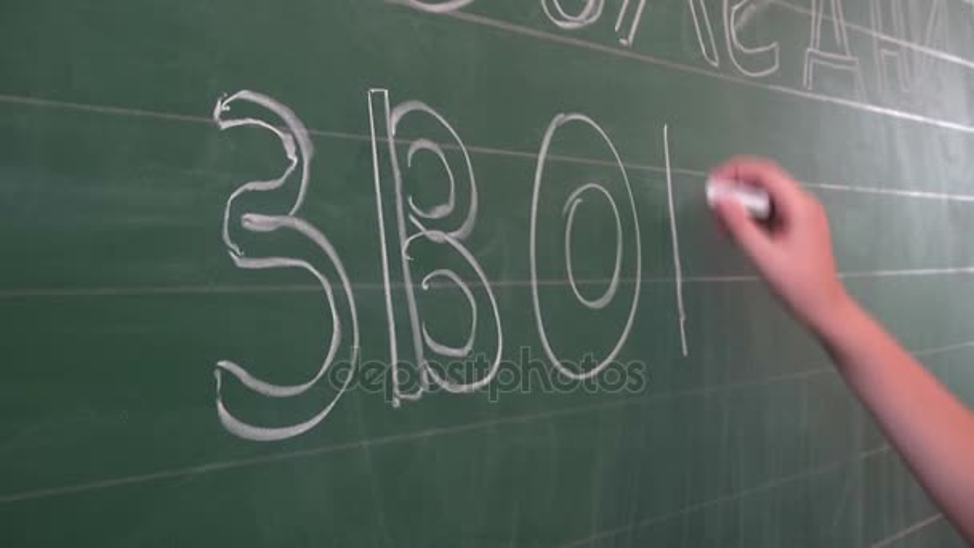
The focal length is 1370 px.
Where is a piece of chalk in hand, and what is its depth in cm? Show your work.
Position in the image: (740, 196)
Endpoints: (707, 186), (769, 207)
Apparent size = sqrt((769 - 707)^2 + (207 - 186)^2) = 65 px
True size: about 4.0 cm
Distance = focal length * true size / apparent size = 1370 * 4.0 / 65 = 84.3 cm
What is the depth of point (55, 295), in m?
0.82
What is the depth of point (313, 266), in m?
0.94
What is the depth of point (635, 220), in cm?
117.2
